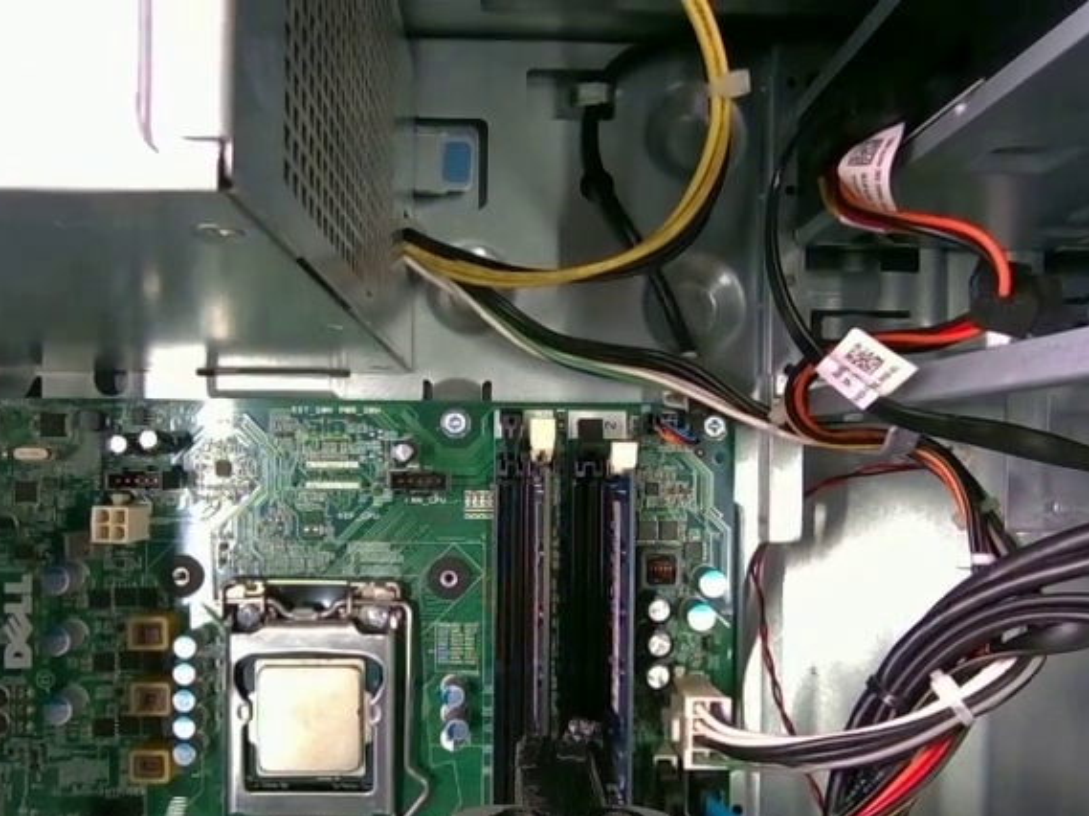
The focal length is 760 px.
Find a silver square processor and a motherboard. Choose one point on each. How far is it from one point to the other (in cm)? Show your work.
Silver square processor: at (309, 703), depth ≈ 20.8 cm
Motherboard: at (219, 633), depth ≈ 21.2 cm
Offset in the image plane ≈ 3.2 cm
Depth offset = 21.2 − 20.8 = 0.4 cm
Straight-line distance = √(offset in the image plane² + depth offset²) = √(3.2² + 0.4²) = 3.2 cm
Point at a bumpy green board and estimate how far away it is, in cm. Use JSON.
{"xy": [288, 497], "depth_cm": 21.3}
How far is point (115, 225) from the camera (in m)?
0.08
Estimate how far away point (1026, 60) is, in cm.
12.2
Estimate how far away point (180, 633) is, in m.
0.21
